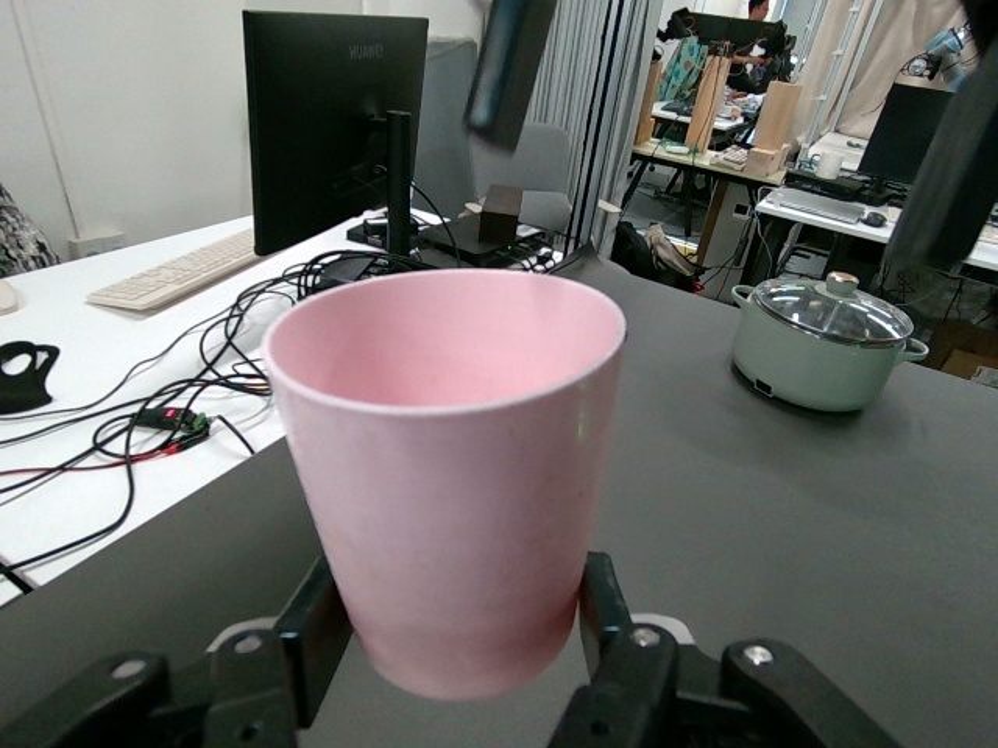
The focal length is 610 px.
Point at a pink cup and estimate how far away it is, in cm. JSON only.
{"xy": [479, 577], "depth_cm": 10.8}
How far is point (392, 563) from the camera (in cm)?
10.7
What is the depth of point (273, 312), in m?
1.034
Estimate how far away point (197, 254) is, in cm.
119.1
